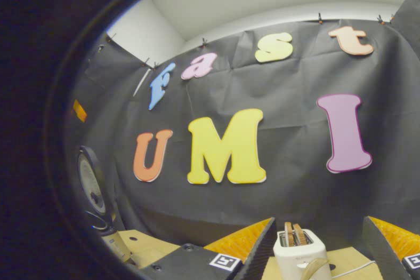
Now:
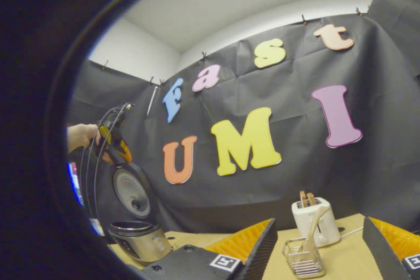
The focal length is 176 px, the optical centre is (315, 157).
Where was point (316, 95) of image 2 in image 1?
[322, 103]
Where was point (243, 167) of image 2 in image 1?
[218, 179]
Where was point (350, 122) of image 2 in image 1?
[360, 142]
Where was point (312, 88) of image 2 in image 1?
[318, 94]
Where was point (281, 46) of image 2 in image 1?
[289, 41]
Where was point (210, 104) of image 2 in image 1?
[195, 96]
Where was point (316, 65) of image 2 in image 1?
[326, 68]
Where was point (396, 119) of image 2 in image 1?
[412, 144]
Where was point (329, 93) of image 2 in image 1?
[338, 102]
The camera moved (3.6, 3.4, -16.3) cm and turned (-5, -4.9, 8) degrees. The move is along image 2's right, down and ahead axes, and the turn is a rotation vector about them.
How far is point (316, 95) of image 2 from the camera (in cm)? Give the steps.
Match in image 1: (322, 103)
Lens distortion: too large to triangulate
Depth by eye: about 73.6 cm
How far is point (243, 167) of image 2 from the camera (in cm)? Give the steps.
Match in image 1: (218, 179)
Lens distortion: too large to triangulate
Depth by eye: about 76.4 cm
